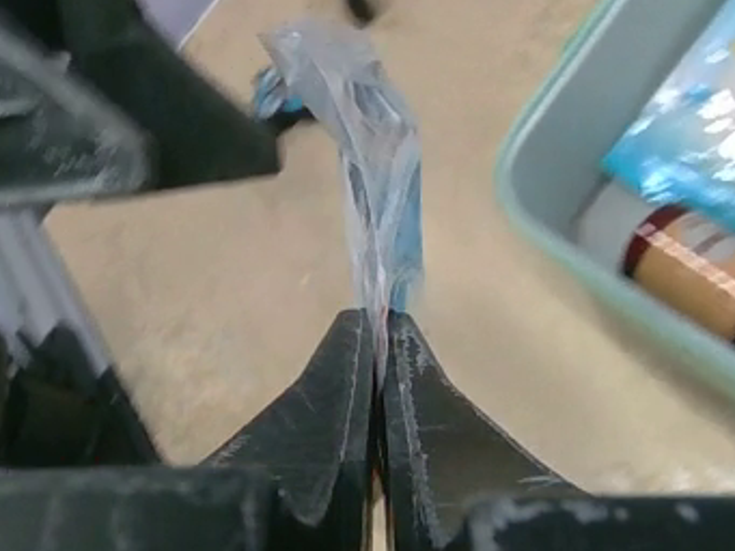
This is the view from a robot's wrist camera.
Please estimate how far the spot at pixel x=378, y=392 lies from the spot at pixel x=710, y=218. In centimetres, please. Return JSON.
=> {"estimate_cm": 28.0}
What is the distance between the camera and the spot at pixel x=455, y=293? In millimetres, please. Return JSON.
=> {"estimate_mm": 454}
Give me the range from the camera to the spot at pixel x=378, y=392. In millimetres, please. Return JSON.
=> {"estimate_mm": 106}
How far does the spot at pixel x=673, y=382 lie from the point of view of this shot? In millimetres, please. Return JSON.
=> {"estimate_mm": 370}
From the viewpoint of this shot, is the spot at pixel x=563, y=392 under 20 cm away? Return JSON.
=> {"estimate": false}
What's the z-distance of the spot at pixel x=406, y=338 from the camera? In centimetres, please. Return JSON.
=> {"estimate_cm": 12.6}
